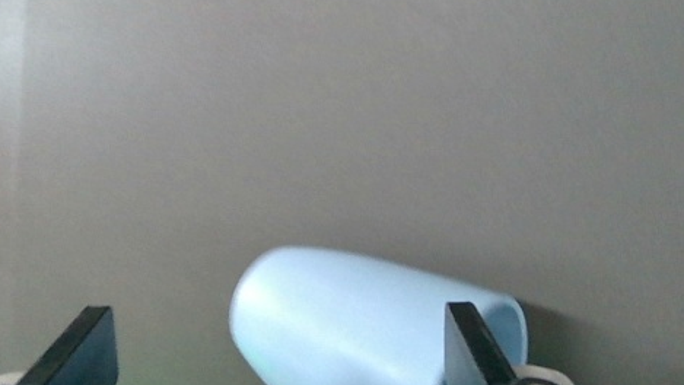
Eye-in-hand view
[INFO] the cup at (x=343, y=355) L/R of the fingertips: right
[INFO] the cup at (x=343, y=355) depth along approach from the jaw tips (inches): 0.8
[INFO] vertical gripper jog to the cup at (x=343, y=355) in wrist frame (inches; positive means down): 0.6
